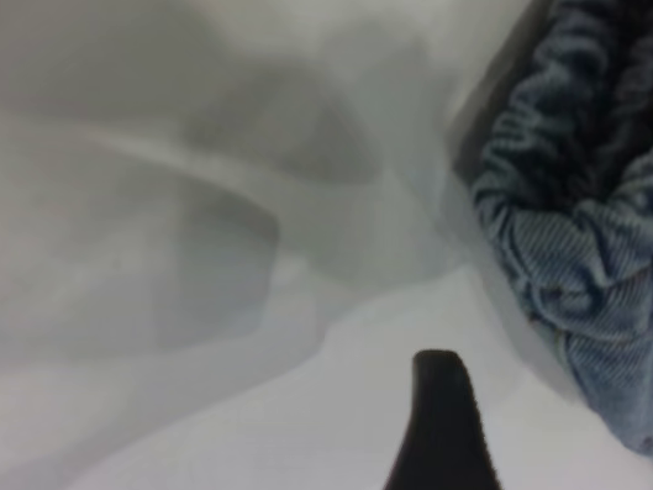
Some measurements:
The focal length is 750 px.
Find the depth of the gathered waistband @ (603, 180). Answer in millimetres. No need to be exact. Somewhere near 154 millimetres.
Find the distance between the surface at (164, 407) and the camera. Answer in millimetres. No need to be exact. About 131 millimetres.
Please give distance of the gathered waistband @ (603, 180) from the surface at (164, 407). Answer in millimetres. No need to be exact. Estimated: 96 millimetres.
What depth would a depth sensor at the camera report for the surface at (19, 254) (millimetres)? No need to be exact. About 99 millimetres from the camera.
